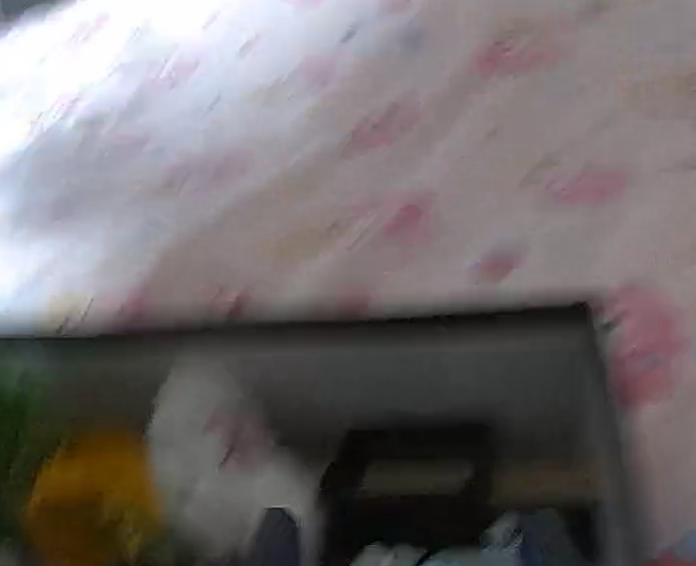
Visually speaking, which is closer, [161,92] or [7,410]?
[7,410]

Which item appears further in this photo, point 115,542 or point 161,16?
point 161,16

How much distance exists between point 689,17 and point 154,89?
62.2cm

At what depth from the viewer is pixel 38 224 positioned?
1.640ft

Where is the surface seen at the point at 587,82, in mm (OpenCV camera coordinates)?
(226, -201, 549)

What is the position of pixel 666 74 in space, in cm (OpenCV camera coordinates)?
(30.4, -21.5, 52.8)

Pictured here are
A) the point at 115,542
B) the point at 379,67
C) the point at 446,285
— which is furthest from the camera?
the point at 379,67

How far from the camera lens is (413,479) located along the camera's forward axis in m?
0.25

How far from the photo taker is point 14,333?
0.931 feet

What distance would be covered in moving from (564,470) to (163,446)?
18.1 cm

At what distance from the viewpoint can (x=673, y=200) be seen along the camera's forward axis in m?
0.42

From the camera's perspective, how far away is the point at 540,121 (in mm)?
523

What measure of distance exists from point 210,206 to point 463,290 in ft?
0.70

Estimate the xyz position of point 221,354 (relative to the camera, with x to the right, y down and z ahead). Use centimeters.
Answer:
(-5.5, 3.0, 26.5)

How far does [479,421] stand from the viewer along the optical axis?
271mm

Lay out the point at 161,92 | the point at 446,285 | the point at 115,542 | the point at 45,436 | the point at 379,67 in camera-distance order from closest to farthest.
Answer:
the point at 115,542, the point at 45,436, the point at 446,285, the point at 379,67, the point at 161,92

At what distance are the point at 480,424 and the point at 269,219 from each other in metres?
0.26

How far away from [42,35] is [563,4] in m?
0.78

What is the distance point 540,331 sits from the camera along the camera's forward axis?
0.773 ft

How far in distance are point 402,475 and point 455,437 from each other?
30 mm

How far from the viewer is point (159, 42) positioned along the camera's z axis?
77.2 cm

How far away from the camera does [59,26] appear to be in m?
0.86
